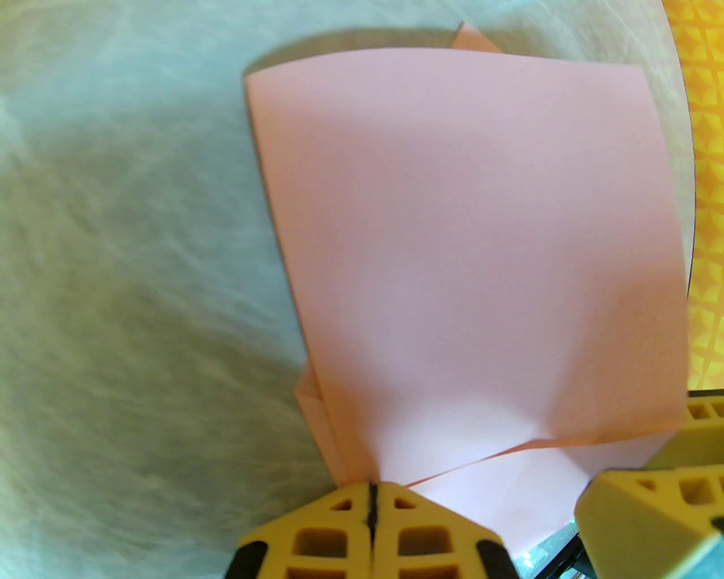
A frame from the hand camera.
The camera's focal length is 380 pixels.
camera depth of the folded pink paper located at 464,225 = 0.08 m
point 352,143 → the folded pink paper located at 464,225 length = 0.03 m
point 313,100 → point 399,517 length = 0.08 m
3D dist point 499,19 to point 384,212 = 0.07 m
